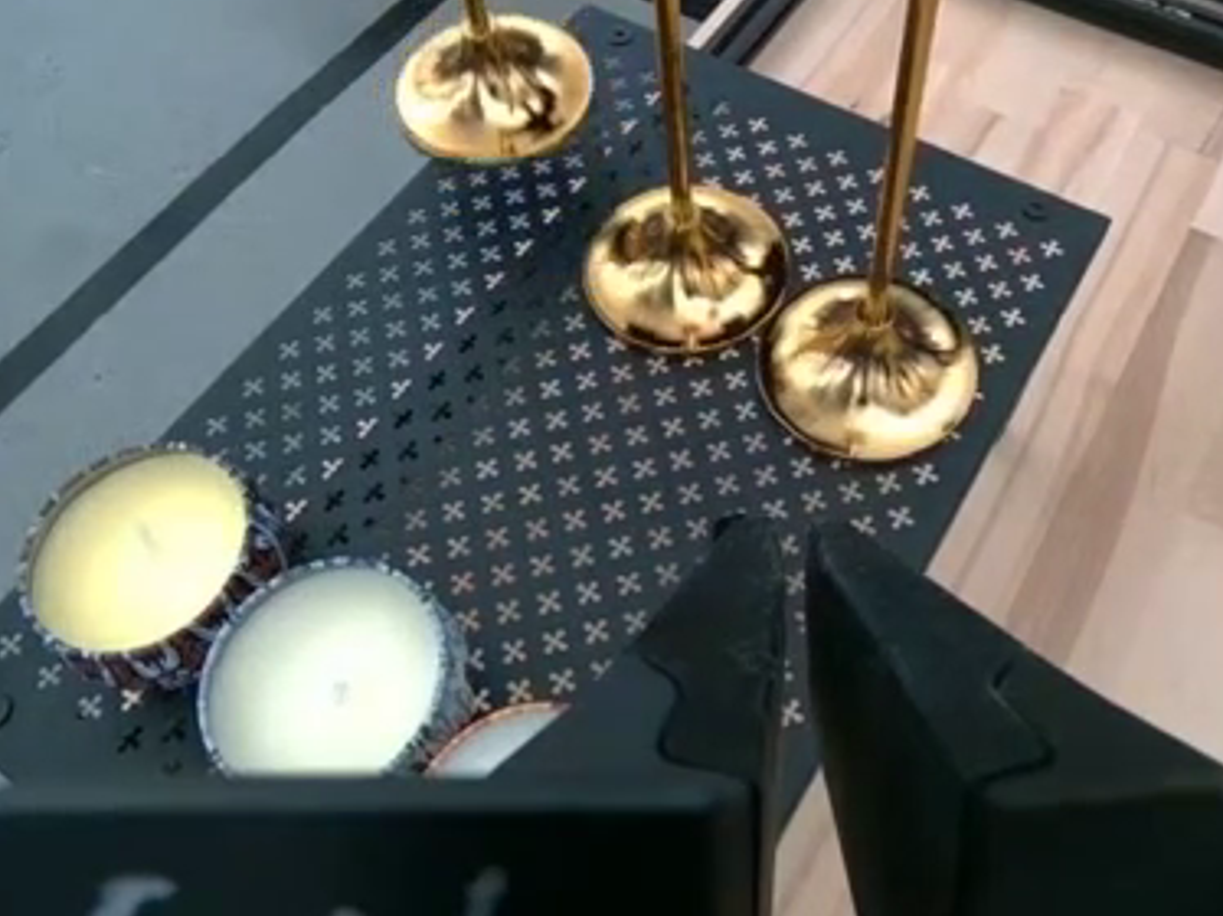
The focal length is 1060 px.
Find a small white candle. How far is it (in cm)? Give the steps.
Pixel: (335, 669)
Edge pixels: (207, 670), (456, 670)
Size in the image = 456 - 207 = 249 px
Physical size: about 6.1 cm
Distance from the camera = focal length * physical size / size in the image = 1060 * 6.1 / 249 = 26.0 cm
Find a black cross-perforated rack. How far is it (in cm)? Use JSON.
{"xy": [485, 449], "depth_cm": 32.0}
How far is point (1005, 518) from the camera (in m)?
0.452
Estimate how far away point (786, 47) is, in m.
0.600
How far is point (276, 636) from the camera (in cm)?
25.6
